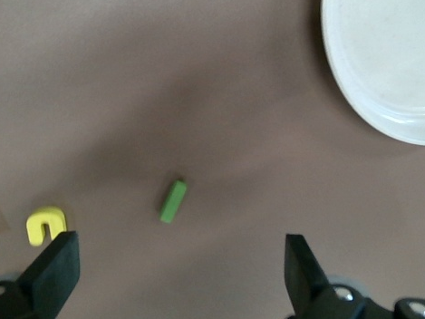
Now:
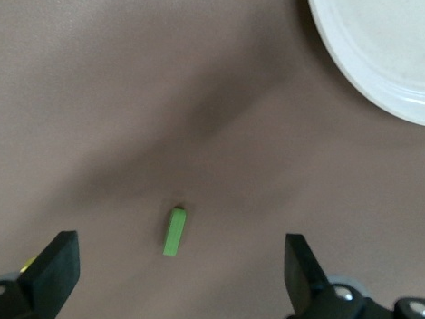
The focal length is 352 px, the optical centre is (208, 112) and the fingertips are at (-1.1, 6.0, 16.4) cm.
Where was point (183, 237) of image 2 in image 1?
[180, 207]
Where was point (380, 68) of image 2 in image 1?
[365, 87]
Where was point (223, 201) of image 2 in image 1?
[219, 180]
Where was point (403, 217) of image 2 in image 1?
[362, 213]
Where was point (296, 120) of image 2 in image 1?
[291, 120]
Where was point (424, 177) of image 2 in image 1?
[385, 181]
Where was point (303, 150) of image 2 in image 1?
[292, 146]
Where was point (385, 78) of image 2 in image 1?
[368, 96]
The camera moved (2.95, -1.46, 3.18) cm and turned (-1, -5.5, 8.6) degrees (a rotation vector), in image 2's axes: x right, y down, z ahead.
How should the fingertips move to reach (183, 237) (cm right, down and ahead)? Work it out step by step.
Match in image 1: (180, 207)
Lens distortion: small
With the camera's turn undone = (180, 207) rotated by (1, 5.5, -8.6) degrees = (228, 201)
Parallax in x = 228 - 183 = 45 px
Pixels from centre = 228 - 208 = 20 px
Depth = (focal length * move right - pixels from centre * move ahead) / parallax = (352 * 2.95 - 20 * 3.18) / 45 = (1038.4 - 63.6) / 45 = 974.8 / 45 = 21.7 cm
Right of the camera = (x - centre x) * depth / focal length = (183 - 208) * 21.7 / 352 = -1.5 cm
Down from the camera = (y - centre y) * depth / focal length = (237 - 112) * 21.7 / 352 = 7.7 cm
From the fingertips = (right, down, depth) - fingertips = (-1.5, 7.7, 21.7) - (-1.1, 6.0, 16.4) = (-0.4, 1.7, 5.3) cm
Would the fingertips close on that exact spot? no
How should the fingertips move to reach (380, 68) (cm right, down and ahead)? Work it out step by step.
Match in image 1: (365, 87)
Lens distortion: small
With the camera's turn undone = (365, 87) rotated by (1, 5.5, -8.6) degrees = (401, 52)
Parallax in x = 401 - 380 = 21 px
Pixels from centre = 401 - 208 = 193 px
Depth = (focal length * move right - pixels from centre * move ahead) / parallax = (352 * 2.95 - 193 * 3.18) / 21 = (1038.4 - 613.74) / 21 = 424.66 / 21 = 20.2 cm
Right of the camera = (x - centre x) * depth / focal length = (380 - 208) * 20.2 / 352 = 9.9 cm
Down from the camera = (y - centre y) * depth / focal length = (68 - 112) * 20.2 / 352 = -2.5 cm
From the fingertips = (right, down, depth) - fingertips = (9.9, -2.5, 20.2) - (-1.1, 6.0, 16.4) = (11.0, -8.5, 3.8) cm
Would the fingertips close on that exact spot? no
